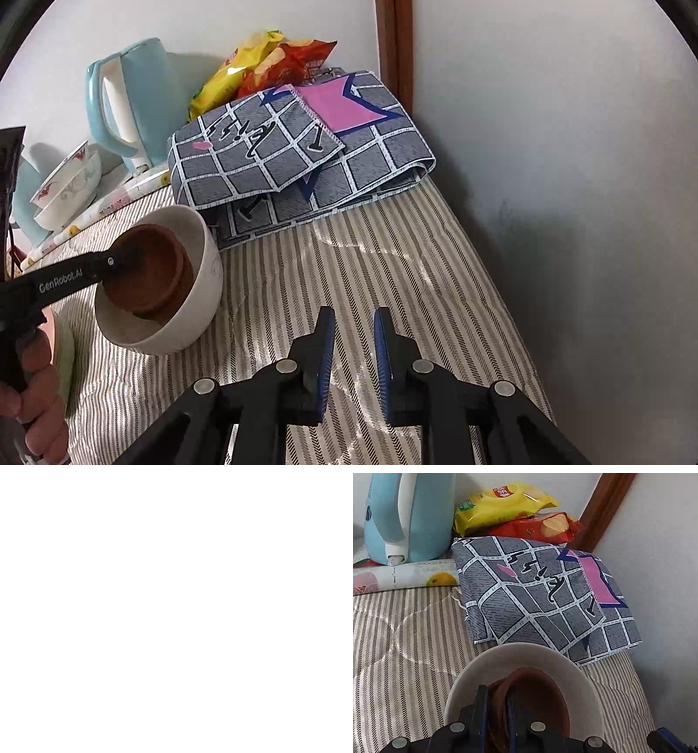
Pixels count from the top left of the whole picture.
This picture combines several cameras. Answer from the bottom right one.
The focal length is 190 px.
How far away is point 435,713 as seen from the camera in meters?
0.13

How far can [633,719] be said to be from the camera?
21.7 centimetres

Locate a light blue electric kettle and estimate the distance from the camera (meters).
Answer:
(408,499), 0.161 meters

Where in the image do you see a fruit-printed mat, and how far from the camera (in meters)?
[356,581], 0.156 meters

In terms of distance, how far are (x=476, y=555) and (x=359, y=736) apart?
0.713 feet

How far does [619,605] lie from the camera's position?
0.960ft

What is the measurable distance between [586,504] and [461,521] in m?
0.36

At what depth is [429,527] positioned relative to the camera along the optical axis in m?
0.21

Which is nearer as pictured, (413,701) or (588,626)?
(413,701)

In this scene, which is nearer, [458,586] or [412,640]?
[412,640]

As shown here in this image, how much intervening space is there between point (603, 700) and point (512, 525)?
0.973 ft

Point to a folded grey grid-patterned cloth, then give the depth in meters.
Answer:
(544, 596), 0.232 meters

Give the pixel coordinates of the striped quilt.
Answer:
[362, 651]

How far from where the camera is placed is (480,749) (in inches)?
2.31

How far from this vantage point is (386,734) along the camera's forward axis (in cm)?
9.9

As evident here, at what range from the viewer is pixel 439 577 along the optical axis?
0.697 ft

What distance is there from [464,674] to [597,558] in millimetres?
337

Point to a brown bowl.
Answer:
(529, 703)

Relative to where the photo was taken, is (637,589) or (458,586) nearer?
(458,586)

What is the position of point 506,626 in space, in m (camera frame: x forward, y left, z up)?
(0.170, 0.017, -0.012)

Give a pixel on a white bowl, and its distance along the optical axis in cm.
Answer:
[578, 675], 15.0 cm

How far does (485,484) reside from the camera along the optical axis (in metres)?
0.32

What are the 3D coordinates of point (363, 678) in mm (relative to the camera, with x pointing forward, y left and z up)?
(119, 152, -57)
